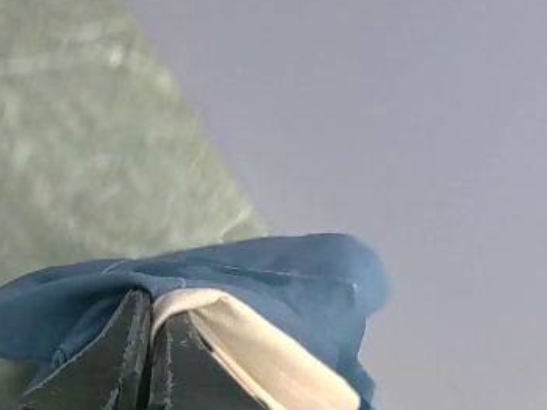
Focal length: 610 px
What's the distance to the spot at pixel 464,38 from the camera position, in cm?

Around 46.2cm.

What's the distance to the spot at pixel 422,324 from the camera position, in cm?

Around 64.7cm.

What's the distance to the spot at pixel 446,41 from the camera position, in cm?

Around 46.9cm.

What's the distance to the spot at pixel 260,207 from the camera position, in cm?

Around 66.1cm.

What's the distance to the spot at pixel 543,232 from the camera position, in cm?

Around 52.3cm.

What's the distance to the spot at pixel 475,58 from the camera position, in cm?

Around 46.6cm.

